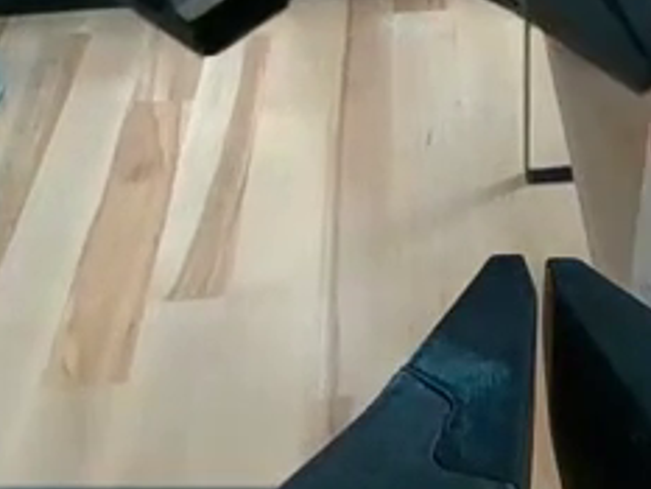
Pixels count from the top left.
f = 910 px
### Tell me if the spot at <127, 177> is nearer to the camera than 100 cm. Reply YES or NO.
YES

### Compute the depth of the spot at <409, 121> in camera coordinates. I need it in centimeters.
56.9 cm

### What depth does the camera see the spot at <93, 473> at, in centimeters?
44.2 cm

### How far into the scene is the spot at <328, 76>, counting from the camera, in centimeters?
61.1 cm

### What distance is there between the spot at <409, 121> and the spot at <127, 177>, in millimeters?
175 mm

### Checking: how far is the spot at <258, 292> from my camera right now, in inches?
19.6 in

